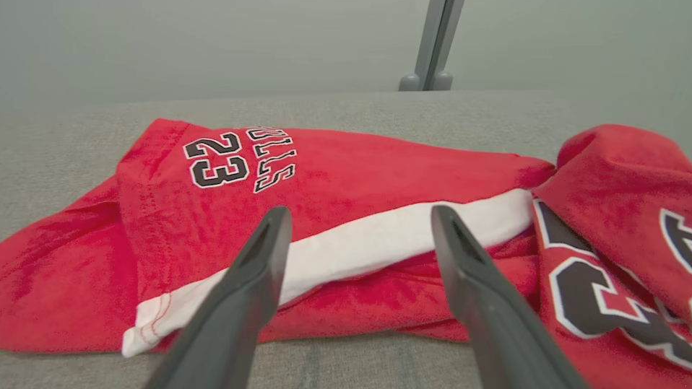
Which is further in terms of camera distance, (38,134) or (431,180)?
(38,134)

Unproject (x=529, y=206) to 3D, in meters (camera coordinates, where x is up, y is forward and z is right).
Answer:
(-0.007, 0.195, 0.104)

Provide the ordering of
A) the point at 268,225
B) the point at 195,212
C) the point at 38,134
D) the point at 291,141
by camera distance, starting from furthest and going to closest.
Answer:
1. the point at 38,134
2. the point at 291,141
3. the point at 195,212
4. the point at 268,225

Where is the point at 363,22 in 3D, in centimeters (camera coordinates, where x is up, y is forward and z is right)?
(29.0, 58.7, 3.0)

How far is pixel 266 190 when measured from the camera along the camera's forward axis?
205 mm

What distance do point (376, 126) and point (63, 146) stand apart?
0.27 metres

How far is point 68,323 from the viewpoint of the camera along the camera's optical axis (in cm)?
17.9

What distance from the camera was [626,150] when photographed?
163 mm

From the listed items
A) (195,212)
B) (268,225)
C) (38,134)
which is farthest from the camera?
(38,134)

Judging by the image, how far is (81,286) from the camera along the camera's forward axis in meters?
0.19

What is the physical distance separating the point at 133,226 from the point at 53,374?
8.0cm

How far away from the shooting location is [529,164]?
22.4 cm

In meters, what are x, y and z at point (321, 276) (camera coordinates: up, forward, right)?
(-0.039, 0.170, -0.011)

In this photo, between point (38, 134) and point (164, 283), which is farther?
point (38, 134)

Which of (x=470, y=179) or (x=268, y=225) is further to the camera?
(x=470, y=179)

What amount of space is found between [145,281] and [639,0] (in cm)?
90.9

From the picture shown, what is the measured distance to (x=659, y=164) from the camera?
156 millimetres

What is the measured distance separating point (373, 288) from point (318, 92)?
54.8 centimetres

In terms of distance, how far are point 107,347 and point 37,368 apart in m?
0.04

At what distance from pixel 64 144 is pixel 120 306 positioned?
196 millimetres

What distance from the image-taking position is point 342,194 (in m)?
0.20

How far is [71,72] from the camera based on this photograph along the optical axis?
22.20 inches

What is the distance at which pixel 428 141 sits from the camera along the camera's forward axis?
316mm
